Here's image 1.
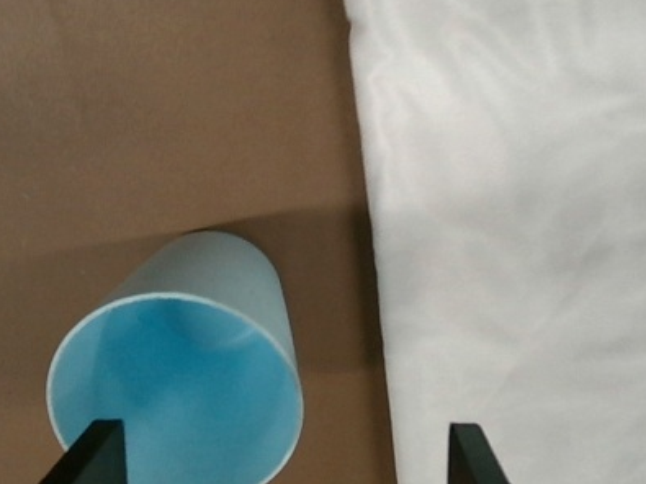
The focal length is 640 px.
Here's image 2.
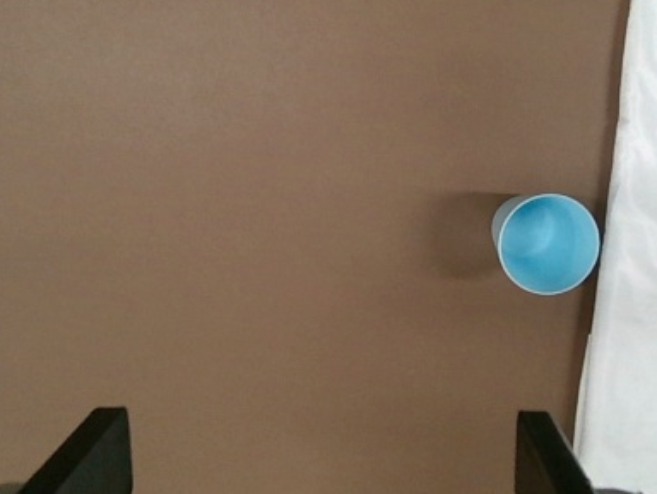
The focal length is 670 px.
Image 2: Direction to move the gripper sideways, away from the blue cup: left.
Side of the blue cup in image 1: left.
